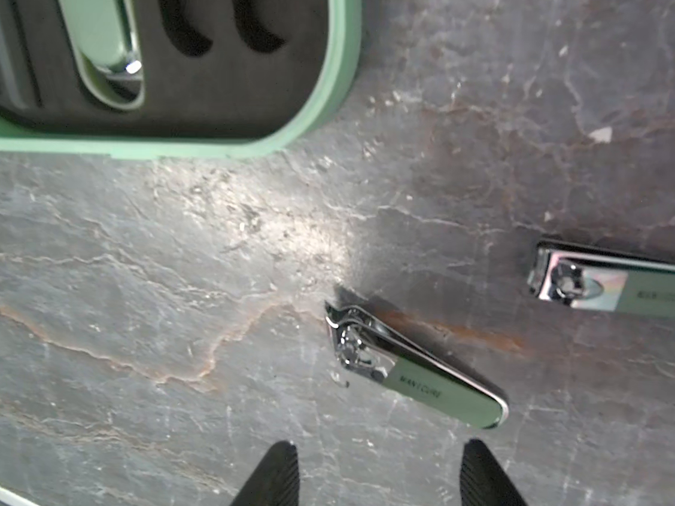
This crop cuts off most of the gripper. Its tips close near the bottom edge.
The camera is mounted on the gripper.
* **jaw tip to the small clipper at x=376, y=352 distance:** 3.2 centimetres.
